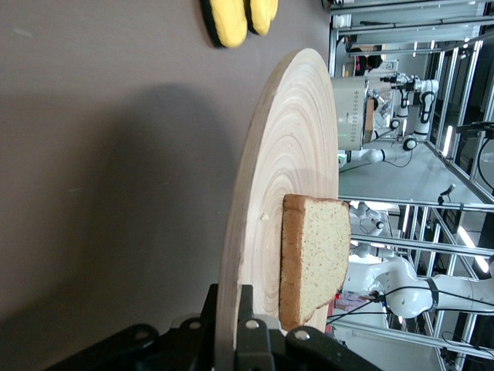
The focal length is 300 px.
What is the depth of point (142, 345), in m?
0.10
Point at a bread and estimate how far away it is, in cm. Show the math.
Pixel: (316, 223)
Edges: (313, 312), (317, 199)
Size in pixels = √((317 − 313)² + (312 − 199)²) = 113 px
Physical size ≈ 9.1 cm
Distance = focal length × physical size ÷ size in pixels = 300 × 9.1 ÷ 113 = 24.2 cm
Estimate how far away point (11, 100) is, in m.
0.13
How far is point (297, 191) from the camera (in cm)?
24.7
